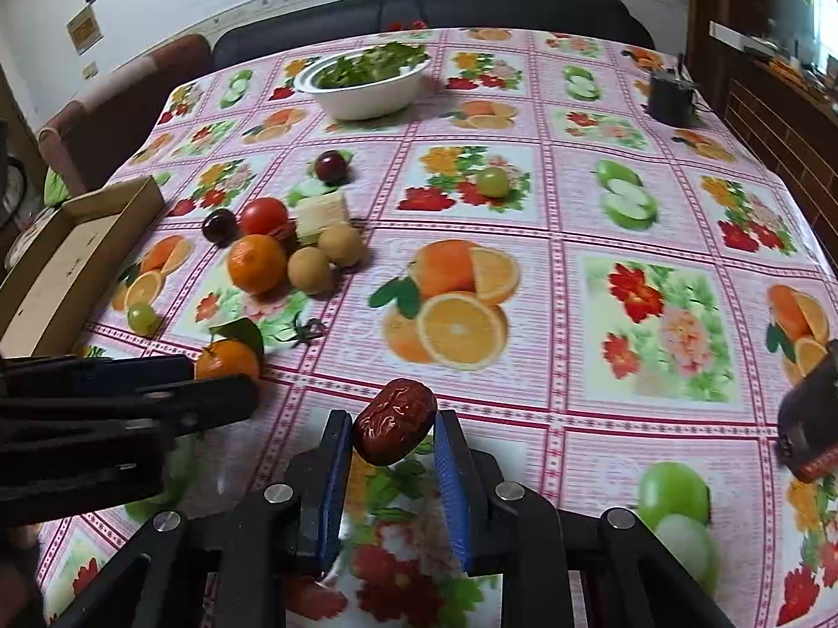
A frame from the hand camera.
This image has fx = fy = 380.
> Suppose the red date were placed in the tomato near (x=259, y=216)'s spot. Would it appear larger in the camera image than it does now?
No.
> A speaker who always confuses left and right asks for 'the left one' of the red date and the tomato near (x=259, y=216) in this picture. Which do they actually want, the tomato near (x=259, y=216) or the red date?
The red date.
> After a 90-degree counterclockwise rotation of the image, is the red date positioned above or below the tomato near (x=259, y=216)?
Above.
